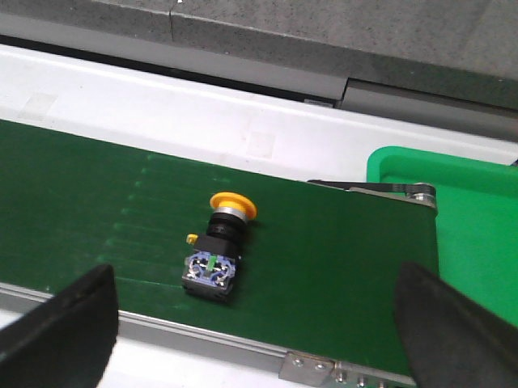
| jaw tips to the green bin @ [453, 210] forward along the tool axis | 30.1 cm |
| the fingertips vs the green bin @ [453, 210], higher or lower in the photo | lower |
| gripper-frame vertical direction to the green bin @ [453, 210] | down |
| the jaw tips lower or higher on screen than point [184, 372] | higher |
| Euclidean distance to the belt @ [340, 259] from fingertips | 21.4 cm |
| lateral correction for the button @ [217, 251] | left |
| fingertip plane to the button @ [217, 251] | 15.1 cm |
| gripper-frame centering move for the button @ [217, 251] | 3.2 cm to the left; 7.4 cm down |
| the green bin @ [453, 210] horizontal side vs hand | right |
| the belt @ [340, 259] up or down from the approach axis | down |
